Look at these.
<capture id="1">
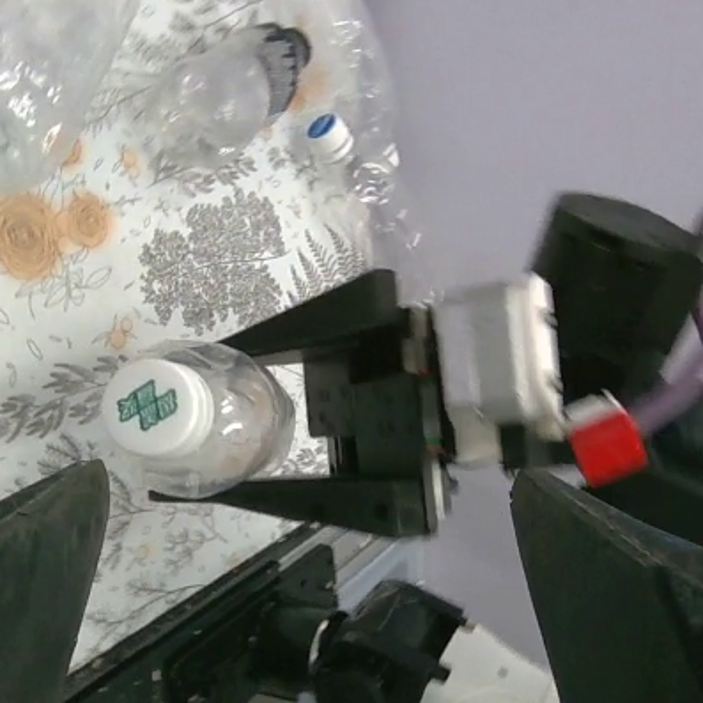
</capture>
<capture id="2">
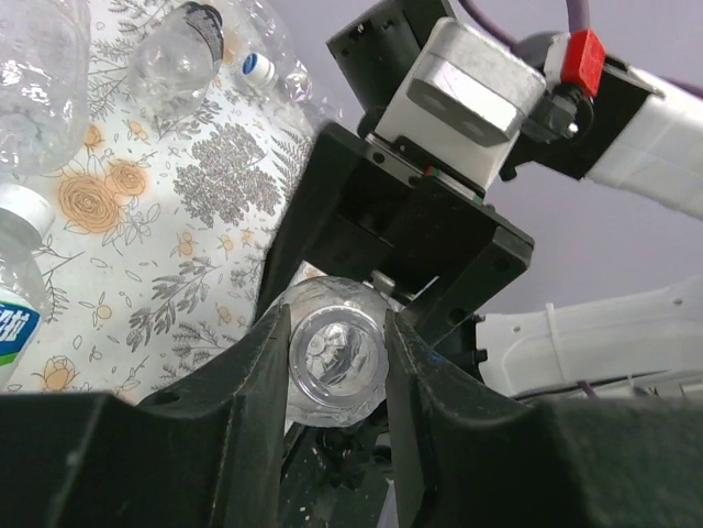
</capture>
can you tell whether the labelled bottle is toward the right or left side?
Left.
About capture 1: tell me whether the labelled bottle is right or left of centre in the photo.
Left.
